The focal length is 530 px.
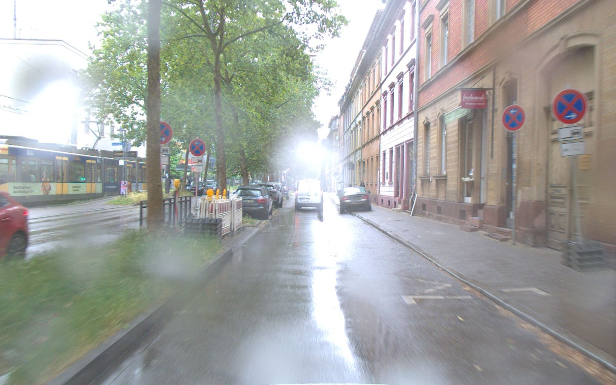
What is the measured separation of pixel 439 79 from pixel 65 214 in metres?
16.4

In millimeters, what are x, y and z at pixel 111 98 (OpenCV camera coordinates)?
(-13987, -6369, 37678)

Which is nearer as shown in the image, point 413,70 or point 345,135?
point 413,70

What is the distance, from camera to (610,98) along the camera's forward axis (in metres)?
8.97

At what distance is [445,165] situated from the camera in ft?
67.1

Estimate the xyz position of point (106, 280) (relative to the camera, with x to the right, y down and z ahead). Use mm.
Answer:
(-2572, 1068, 6789)

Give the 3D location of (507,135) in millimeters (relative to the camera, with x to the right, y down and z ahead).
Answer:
(5274, -1443, 13921)

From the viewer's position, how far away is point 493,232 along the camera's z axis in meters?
13.8

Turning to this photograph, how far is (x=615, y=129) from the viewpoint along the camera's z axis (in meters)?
8.79

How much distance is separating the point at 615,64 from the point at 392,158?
23.4 meters

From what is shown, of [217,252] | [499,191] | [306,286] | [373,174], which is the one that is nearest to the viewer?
[306,286]

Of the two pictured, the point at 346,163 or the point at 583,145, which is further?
the point at 346,163

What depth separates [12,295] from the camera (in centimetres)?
530

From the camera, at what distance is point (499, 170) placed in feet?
40.7

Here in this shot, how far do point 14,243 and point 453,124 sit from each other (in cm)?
1424

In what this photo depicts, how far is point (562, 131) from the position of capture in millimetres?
8989

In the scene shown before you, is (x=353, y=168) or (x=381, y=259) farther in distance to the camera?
(x=353, y=168)

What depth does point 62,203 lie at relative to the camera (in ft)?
105

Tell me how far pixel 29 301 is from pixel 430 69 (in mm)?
20267

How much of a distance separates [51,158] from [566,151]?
28.2 meters

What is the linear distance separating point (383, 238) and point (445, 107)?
6.49 metres

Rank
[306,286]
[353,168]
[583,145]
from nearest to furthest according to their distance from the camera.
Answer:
[306,286]
[583,145]
[353,168]

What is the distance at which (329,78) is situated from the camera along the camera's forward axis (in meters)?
39.8
